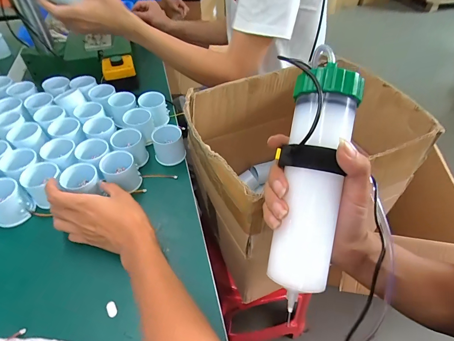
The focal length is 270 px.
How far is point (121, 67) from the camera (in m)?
0.611
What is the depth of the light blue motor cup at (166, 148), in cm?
48.5
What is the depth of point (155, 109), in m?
0.519
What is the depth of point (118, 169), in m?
0.412
